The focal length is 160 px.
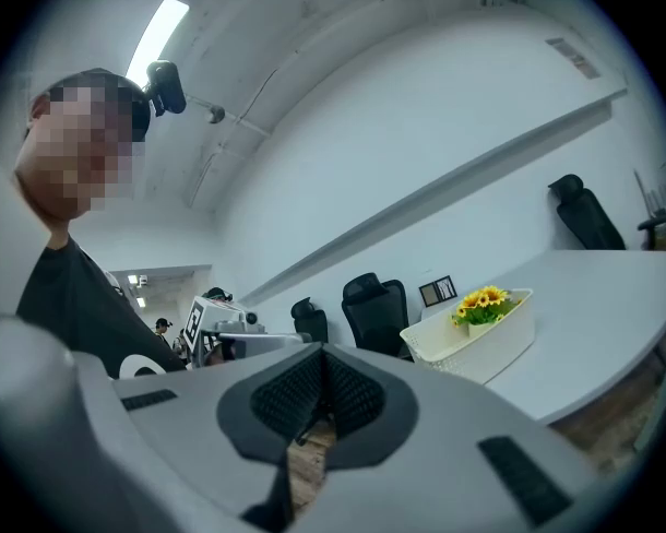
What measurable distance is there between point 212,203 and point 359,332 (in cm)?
266.6

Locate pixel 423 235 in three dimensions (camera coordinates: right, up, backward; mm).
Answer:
(620, 214, -1046)

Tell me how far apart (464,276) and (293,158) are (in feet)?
5.604

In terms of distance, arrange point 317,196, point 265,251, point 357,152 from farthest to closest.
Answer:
point 265,251 > point 317,196 > point 357,152

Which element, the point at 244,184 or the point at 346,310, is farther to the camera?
the point at 244,184

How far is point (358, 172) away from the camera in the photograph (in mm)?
1083

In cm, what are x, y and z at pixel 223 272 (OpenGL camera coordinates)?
(-155.7, -8.7, -208.6)

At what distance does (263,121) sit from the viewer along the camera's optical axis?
1.331 metres

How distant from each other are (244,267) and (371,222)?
159.9 cm

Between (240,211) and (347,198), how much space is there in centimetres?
147.3

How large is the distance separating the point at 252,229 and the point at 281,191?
583mm

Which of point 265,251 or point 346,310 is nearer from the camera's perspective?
point 346,310

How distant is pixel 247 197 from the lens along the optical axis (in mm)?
1771

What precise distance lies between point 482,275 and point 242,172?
8.748ft

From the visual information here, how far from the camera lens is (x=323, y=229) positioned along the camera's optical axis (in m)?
1.271

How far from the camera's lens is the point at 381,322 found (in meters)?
1.072

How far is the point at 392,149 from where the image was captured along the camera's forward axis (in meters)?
0.946

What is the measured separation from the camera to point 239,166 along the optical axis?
1755 millimetres

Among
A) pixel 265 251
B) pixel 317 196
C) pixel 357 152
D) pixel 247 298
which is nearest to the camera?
pixel 357 152

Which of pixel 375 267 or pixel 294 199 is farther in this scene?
pixel 294 199

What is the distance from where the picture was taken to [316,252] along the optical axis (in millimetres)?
1370

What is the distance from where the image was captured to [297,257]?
1431 millimetres

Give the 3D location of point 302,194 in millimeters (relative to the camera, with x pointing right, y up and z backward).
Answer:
(-259, 621, -1349)
